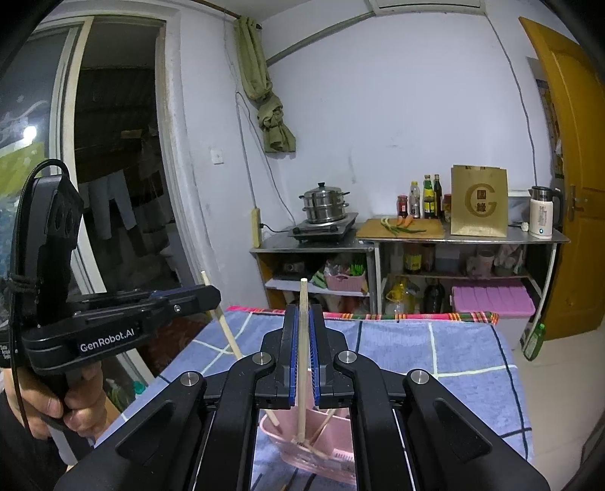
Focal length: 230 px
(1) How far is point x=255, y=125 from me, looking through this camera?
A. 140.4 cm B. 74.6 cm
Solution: A. 140.4 cm
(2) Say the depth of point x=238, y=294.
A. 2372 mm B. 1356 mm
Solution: B. 1356 mm
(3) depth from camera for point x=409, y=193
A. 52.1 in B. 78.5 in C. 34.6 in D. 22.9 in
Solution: A. 52.1 in
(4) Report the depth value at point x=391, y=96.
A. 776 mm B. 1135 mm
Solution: B. 1135 mm
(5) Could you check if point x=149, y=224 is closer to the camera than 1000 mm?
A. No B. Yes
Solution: A. No
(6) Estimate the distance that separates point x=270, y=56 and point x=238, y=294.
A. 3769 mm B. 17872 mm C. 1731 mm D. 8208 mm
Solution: C. 1731 mm
